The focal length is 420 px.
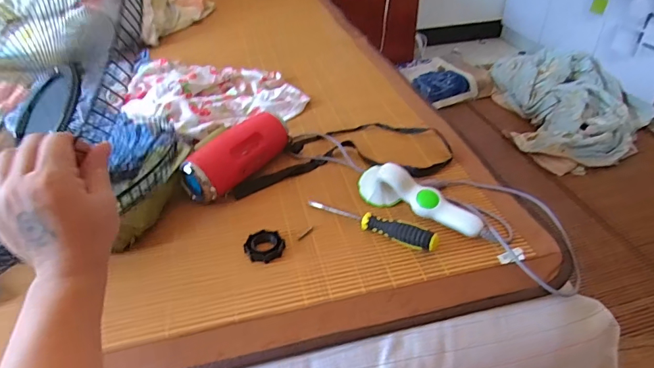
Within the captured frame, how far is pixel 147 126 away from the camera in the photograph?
2.459ft

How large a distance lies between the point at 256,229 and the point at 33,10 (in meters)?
1.03

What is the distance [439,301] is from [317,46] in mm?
942

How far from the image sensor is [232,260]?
1.863 ft

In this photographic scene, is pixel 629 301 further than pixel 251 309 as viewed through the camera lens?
Yes

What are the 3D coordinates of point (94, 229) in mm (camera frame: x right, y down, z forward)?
(-178, 34, 325)

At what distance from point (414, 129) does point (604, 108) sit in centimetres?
148.5

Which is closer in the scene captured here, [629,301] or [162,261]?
[162,261]

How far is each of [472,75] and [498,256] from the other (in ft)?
5.78

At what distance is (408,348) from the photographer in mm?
486

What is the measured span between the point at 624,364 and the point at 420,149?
32.86 inches

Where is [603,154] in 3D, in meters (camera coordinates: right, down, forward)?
(1.033, -0.110, 1.588)

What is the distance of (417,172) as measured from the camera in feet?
2.38

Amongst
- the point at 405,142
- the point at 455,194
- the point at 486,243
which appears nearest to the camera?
the point at 486,243

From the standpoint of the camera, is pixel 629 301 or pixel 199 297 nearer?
pixel 199 297

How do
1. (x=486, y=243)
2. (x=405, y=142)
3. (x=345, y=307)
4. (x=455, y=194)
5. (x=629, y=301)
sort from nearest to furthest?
(x=345, y=307), (x=486, y=243), (x=455, y=194), (x=405, y=142), (x=629, y=301)

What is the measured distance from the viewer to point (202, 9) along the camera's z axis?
1.52 meters

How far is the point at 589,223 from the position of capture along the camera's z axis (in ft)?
4.53

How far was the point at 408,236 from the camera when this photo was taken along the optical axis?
1.864ft

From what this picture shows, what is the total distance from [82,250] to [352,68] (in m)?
0.88

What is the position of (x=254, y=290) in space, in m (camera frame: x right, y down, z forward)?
(-0.089, 0.133, 0.527)

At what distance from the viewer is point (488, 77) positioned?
2.13 metres

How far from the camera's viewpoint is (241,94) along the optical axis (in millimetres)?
925
